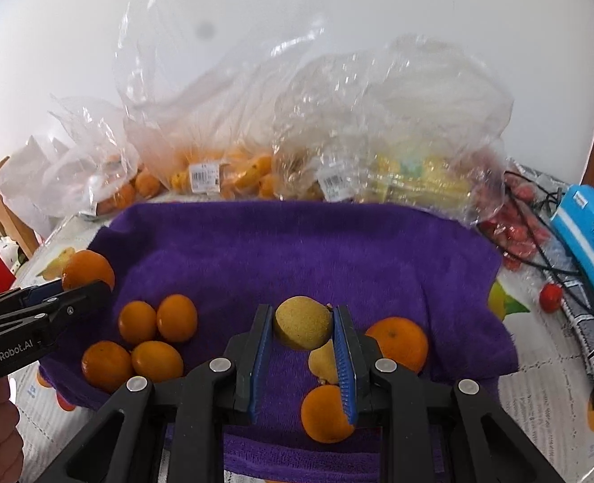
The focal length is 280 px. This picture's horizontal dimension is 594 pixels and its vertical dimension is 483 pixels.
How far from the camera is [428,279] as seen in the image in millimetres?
200

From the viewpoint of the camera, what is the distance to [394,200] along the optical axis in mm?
244

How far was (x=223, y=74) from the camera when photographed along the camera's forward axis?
0.637ft

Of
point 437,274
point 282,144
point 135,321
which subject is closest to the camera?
point 135,321

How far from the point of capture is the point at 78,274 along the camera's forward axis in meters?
0.15

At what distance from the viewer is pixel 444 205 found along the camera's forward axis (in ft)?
0.69

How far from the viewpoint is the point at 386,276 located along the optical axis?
217 millimetres

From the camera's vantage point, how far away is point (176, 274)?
0.24 m

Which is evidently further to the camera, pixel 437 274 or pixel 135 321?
pixel 437 274

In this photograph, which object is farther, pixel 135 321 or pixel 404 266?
pixel 404 266

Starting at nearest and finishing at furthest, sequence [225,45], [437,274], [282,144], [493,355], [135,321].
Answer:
[493,355], [135,321], [437,274], [282,144], [225,45]

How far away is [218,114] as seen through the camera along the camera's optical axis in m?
0.24

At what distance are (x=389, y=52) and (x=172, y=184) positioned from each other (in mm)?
329

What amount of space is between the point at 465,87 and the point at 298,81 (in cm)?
13.5

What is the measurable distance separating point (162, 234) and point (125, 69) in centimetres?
18.0

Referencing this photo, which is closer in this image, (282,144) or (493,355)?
(493,355)

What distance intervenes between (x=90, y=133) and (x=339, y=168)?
0.27m

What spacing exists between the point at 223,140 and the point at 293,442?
0.28 metres

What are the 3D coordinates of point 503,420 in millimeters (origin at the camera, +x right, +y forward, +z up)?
(54, 45, -48)

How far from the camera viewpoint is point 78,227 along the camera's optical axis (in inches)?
13.05

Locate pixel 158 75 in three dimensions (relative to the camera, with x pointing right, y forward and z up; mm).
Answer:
(-229, 350, 271)

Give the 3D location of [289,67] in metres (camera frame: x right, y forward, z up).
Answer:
(-0.007, 0.195, 0.143)

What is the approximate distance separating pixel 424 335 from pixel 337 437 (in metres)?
0.08
